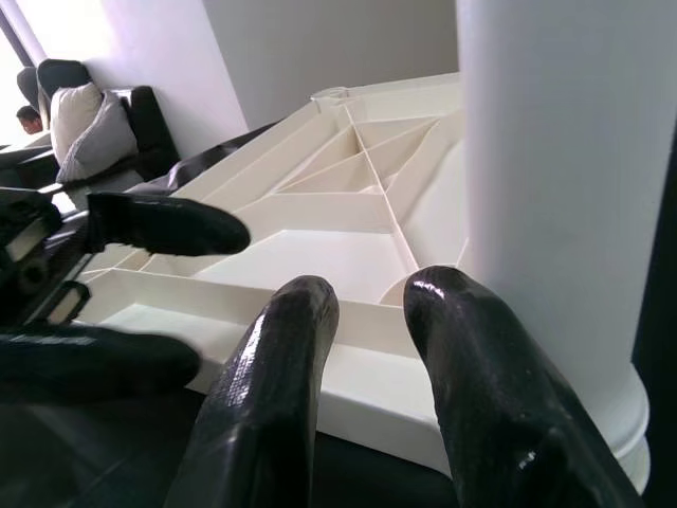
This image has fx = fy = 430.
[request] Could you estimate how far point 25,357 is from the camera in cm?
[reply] 11.8
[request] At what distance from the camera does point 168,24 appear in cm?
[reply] 89.8
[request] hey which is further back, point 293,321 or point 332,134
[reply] point 332,134
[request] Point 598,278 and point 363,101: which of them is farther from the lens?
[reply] point 363,101
